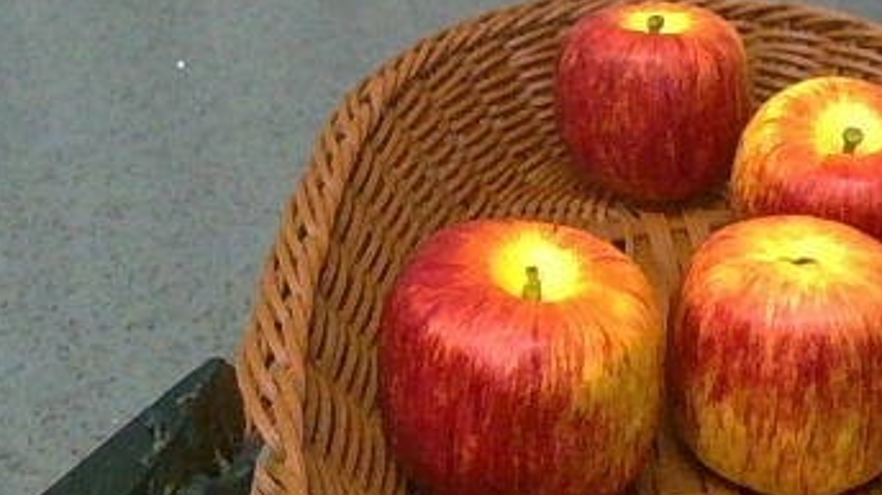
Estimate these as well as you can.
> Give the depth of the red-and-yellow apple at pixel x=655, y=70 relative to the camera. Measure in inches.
approx. 13.4 inches
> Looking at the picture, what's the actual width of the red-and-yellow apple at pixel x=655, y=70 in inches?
approx. 2.7 inches
